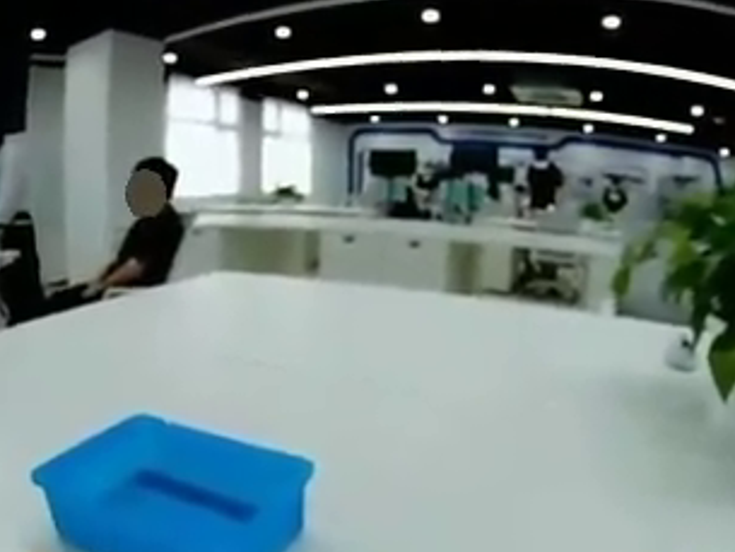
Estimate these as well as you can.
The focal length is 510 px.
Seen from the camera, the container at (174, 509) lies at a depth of 32.5 cm.
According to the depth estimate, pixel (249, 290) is 113.3 cm from the camera.
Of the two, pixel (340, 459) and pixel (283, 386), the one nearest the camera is pixel (340, 459).
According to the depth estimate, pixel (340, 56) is 485.8 cm from the camera.
